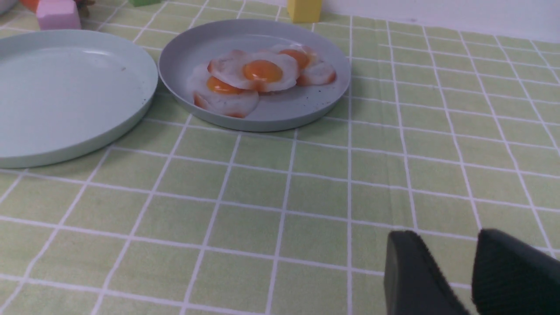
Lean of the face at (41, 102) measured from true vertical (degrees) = 89
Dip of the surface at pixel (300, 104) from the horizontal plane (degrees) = 2
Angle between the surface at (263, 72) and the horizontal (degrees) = 6
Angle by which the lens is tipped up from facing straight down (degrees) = 47
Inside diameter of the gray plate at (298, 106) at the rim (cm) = 17
